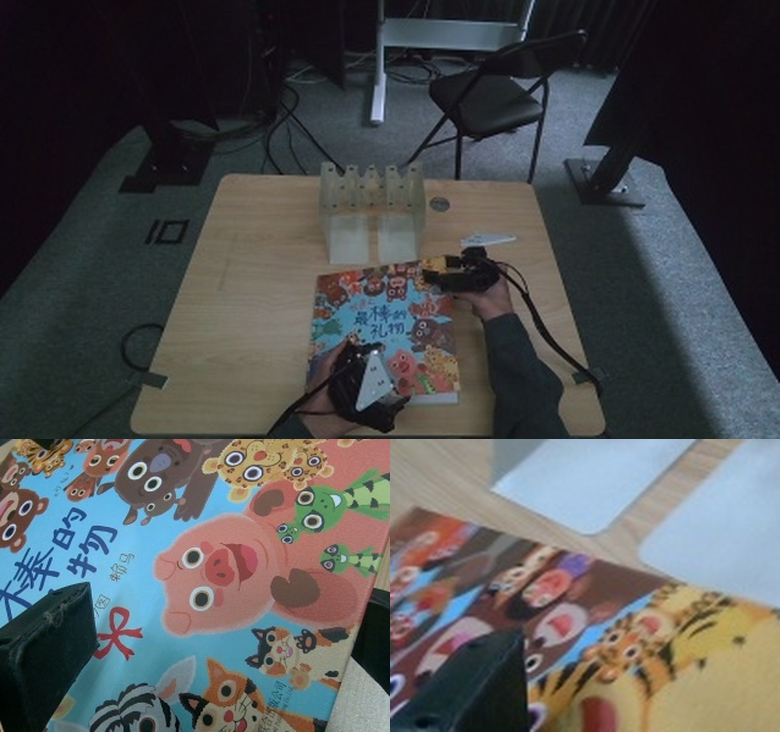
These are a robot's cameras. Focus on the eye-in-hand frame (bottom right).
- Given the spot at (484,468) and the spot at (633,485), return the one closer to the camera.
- The spot at (633,485)
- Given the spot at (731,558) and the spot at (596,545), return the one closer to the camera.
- The spot at (731,558)
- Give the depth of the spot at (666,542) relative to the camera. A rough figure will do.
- 0.23 metres
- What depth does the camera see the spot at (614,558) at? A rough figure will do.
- 0.24 metres
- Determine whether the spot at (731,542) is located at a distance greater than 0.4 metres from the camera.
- No
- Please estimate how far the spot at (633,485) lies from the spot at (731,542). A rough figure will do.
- 0.07 metres
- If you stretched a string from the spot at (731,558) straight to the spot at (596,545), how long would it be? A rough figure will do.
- 0.06 metres
